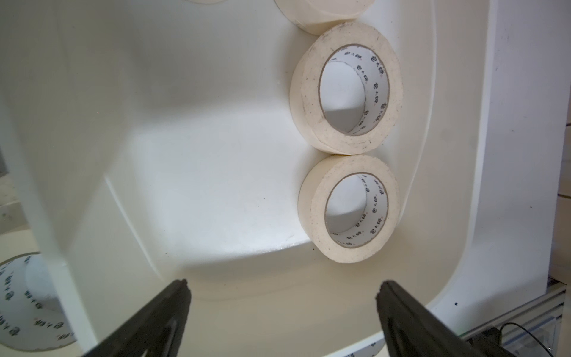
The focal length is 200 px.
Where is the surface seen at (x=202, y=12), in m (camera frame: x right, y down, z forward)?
(-0.076, -0.143, 0.184)

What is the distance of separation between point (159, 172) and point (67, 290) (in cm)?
10.4

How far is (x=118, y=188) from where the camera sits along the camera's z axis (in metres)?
0.161

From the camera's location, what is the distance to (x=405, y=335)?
7.8 centimetres

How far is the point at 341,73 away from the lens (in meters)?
0.228

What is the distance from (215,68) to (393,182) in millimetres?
222

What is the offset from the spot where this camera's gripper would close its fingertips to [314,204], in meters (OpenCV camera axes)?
(0.030, -0.025, 0.110)

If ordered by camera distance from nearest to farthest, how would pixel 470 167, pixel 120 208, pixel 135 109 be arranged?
pixel 120 208
pixel 135 109
pixel 470 167

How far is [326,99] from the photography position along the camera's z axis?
0.749 feet

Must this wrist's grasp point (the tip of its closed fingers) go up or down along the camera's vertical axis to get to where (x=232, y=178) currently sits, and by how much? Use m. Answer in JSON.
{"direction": "up", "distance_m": 0.050}

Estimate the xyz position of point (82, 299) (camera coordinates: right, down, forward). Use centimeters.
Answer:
(-11.8, 6.7, 11.6)

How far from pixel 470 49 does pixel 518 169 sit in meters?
0.270

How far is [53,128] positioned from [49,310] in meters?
0.185

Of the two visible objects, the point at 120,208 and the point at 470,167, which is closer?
the point at 120,208

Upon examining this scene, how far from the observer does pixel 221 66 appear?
0.637 ft

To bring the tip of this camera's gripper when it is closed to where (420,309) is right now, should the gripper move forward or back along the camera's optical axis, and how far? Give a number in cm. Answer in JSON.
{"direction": "back", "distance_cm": 2.2}

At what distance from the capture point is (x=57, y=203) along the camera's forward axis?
0.110 m

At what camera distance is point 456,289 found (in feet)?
1.101

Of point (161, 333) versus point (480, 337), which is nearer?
point (161, 333)

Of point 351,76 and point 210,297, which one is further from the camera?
point 351,76

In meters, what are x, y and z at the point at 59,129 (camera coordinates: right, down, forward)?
(-0.132, -0.026, 0.117)

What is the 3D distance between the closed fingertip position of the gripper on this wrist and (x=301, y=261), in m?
0.161

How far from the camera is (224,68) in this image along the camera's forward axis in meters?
0.195

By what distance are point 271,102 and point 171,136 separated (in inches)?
4.11

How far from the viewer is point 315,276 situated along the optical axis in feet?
0.800

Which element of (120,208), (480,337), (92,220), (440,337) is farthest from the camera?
(480,337)

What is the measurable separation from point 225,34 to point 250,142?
9.9 centimetres
